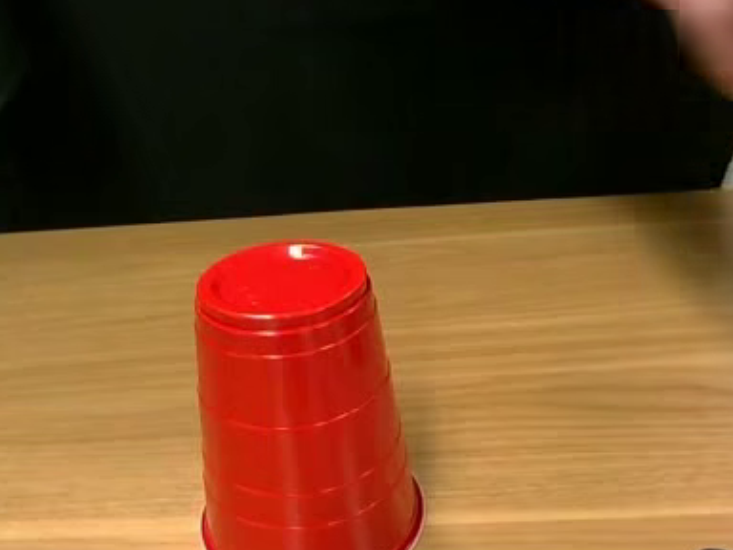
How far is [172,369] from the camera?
0.420 meters

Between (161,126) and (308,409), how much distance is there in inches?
20.90

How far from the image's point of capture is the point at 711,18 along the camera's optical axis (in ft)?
1.032

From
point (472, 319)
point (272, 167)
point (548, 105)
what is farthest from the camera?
point (272, 167)

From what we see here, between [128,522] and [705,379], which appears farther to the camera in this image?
[705,379]

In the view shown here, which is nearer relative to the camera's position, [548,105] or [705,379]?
[705,379]

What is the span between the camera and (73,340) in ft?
1.496

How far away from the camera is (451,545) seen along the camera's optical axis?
0.293 metres

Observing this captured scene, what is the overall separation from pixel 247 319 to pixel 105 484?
0.498 feet

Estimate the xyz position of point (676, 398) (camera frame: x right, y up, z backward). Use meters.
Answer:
(0.153, -0.061, -0.374)

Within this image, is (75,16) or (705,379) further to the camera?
(75,16)

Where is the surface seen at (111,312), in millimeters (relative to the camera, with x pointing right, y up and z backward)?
(-170, -25, -488)

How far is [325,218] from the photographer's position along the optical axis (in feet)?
2.005

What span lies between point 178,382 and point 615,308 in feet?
0.858

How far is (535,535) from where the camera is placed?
0.296 m

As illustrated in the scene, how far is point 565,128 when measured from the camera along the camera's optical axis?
2.225 feet

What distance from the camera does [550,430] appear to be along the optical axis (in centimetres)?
35.6

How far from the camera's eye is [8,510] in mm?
320

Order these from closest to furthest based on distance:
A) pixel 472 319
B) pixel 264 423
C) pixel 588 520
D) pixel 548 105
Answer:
pixel 264 423, pixel 588 520, pixel 472 319, pixel 548 105

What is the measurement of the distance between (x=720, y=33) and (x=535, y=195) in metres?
0.396

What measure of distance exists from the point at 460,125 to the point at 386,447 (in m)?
0.465

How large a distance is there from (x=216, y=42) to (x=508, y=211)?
0.993ft

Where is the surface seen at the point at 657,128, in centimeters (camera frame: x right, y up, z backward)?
(24.8, 12.4, -66.7)
